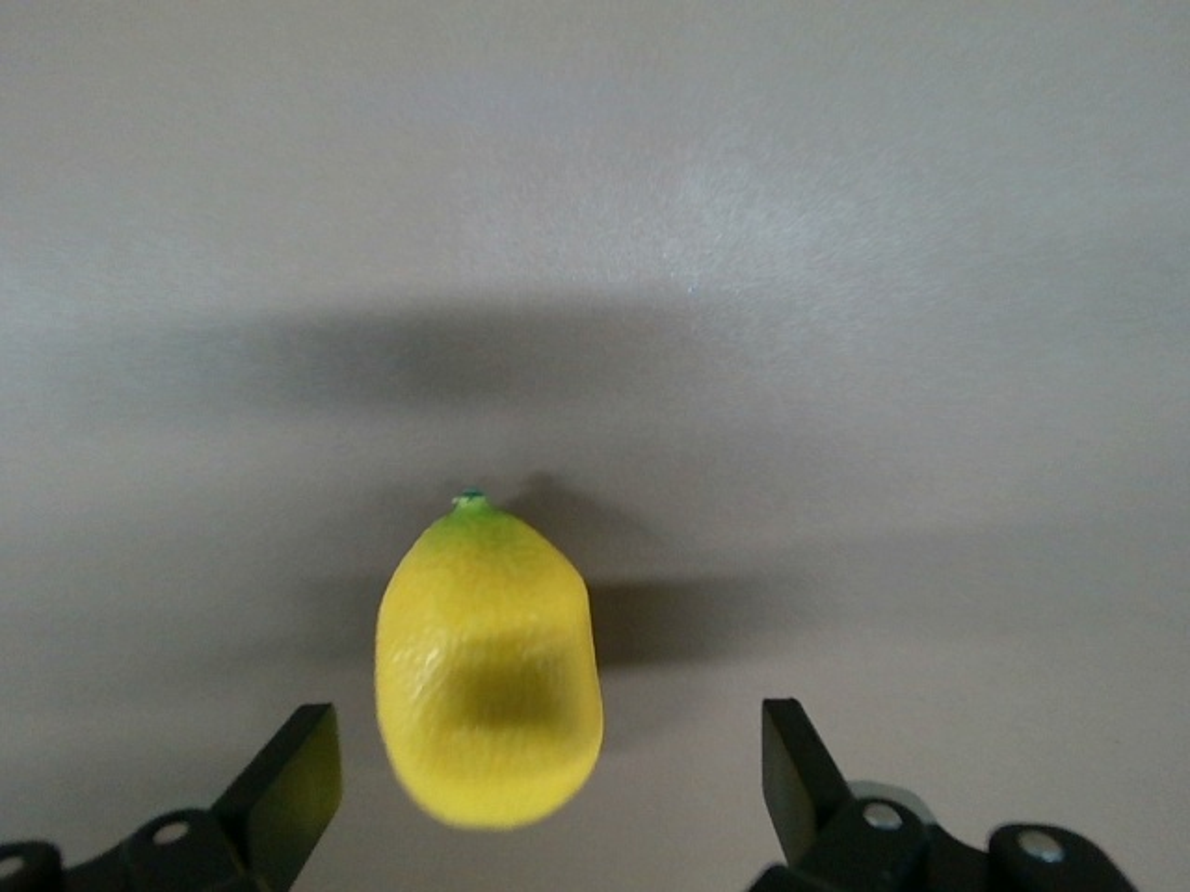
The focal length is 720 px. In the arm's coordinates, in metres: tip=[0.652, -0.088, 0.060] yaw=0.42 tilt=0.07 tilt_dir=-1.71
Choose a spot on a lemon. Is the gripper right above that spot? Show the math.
Lemon: at (489, 669)
Spot straight below the gripper: (560, 666)
Error right in the picture ~ -0.017 m
Error up in the picture ~ 0.002 m
Picture right, in the arm's axes = (cos(yaw), sin(yaw)) = (cos(0.42), sin(0.42)) = (0.913, 0.408)
Picture up, in the arm's axes = (-sin(yaw), cos(yaw)) = (-0.408, 0.913)
Move = error right * picture right + error up * picture up = -0.017 * (0.913, 0.408) + 0.002 * (-0.408, 0.913) = (-0.016, -0.005) m
Goal = tip + move = (0.652, -0.088) + (-0.016, -0.005) = (0.636, -0.093) m
Length of the move = sqrt((-0.016)**2 + (-0.005)**2) = 0.017 m
Lined up (within 0.02 m)? 0.017 < 0.02, so yes
